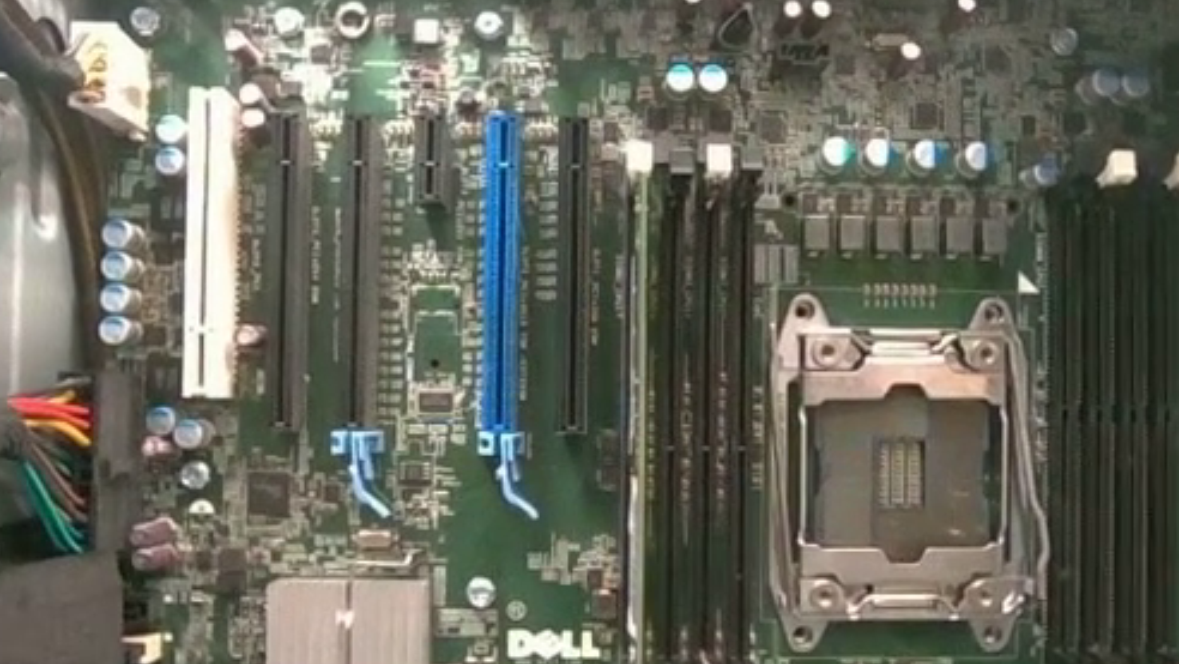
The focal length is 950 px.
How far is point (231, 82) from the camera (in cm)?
27.5
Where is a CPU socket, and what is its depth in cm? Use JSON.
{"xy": [899, 471], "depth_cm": 27.5}
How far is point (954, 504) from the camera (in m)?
0.275
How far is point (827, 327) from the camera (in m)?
0.276
